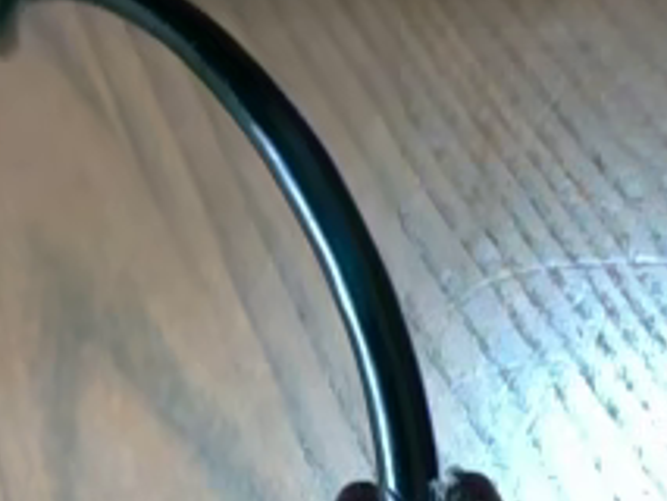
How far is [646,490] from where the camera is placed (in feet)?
0.390

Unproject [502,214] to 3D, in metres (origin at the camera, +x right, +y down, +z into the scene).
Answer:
(0.023, -0.005, 0.133)

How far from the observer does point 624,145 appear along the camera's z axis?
121 millimetres

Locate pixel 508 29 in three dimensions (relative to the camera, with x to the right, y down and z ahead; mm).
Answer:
(23, -29, 133)

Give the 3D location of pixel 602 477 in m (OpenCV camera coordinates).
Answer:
(0.033, 0.028, 0.123)

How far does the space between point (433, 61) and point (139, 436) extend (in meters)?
0.092

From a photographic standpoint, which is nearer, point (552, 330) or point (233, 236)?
point (552, 330)

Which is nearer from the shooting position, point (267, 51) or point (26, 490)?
point (267, 51)

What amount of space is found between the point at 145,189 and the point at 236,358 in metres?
0.039

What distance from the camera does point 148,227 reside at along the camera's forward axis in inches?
7.39

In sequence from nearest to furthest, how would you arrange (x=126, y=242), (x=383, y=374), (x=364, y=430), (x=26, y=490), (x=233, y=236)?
1. (x=383, y=374)
2. (x=364, y=430)
3. (x=233, y=236)
4. (x=126, y=242)
5. (x=26, y=490)

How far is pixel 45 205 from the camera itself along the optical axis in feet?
0.699

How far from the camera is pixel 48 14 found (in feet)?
0.698

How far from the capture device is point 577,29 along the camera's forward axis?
0.125m

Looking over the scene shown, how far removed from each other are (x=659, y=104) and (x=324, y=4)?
0.059m

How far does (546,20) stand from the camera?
0.422 ft

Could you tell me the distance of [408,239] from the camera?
0.145 metres

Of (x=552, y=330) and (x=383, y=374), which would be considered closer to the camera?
(x=383, y=374)

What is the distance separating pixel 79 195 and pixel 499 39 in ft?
0.334

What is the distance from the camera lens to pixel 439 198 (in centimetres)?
14.1

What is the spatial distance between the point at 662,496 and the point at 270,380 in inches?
2.68

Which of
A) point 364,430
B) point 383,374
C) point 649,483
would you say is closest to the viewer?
point 383,374

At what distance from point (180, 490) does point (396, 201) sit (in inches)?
2.76
